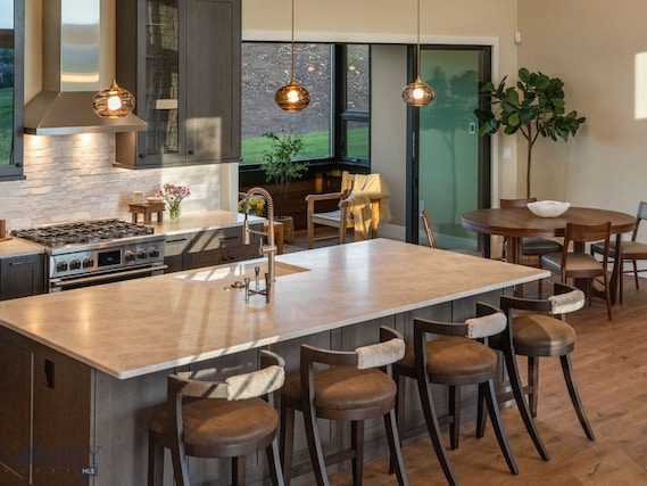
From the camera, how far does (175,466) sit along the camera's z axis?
13.1 ft

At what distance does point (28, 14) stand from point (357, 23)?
351 centimetres

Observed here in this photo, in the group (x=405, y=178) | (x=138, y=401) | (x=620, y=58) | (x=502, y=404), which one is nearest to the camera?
(x=138, y=401)

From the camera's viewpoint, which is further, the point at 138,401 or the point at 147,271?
the point at 147,271

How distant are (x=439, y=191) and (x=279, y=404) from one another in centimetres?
630

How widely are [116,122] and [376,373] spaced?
3.29 meters

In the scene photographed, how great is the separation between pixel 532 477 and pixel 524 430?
661mm

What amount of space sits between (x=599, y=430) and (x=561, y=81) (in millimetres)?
5391

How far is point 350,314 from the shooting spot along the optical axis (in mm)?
4742

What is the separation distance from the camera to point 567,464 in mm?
5264

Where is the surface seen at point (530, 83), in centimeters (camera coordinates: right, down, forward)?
(213, -164, 1005)

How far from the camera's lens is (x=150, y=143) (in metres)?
7.41

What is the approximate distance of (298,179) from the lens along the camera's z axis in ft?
41.0

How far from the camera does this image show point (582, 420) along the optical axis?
5.60 m

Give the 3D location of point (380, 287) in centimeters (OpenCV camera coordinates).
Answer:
(31, 24, 531)

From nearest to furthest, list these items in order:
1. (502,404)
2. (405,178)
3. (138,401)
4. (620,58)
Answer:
(138,401) → (502,404) → (620,58) → (405,178)

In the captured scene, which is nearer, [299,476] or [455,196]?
[299,476]

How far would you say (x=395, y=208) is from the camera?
1191 centimetres

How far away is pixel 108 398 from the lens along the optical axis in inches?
160

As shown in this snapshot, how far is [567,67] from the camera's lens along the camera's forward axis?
34.1ft

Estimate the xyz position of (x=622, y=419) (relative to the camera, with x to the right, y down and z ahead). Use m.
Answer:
(1.82, 1.07, 5.95)

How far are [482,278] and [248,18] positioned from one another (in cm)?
399

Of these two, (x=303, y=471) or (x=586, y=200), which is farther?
(x=586, y=200)
